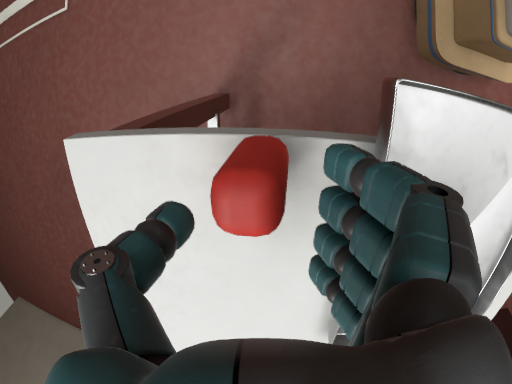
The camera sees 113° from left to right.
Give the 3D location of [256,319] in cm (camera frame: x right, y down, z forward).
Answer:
(0.1, 24.4, 45.5)

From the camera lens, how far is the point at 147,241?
127 mm

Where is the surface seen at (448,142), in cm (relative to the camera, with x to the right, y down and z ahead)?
(24.4, -6.3, 26.2)

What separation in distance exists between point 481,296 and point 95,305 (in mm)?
606

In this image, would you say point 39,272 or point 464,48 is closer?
point 464,48

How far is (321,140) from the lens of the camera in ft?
0.965

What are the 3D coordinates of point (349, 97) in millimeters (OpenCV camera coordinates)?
(406, -410, 1026)

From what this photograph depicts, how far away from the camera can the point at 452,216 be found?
0.219ft

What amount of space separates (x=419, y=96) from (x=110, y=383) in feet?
1.112

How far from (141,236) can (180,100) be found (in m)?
1.147

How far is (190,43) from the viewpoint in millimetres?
1012

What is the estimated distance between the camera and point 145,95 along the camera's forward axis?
3.760ft

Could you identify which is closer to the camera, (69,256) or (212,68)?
(212,68)

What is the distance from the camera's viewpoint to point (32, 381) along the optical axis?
5.460ft

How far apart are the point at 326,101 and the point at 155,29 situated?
86.5cm

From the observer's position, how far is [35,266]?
2109 mm

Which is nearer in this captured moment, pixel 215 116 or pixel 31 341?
pixel 215 116

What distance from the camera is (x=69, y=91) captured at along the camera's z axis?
1.178m

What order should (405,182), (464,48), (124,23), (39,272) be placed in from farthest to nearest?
1. (39,272)
2. (124,23)
3. (464,48)
4. (405,182)

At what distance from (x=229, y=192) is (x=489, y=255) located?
47.1cm

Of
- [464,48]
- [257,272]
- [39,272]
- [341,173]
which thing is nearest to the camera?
[341,173]

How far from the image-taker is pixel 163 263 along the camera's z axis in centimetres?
13.2

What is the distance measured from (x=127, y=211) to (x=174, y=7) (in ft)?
3.441
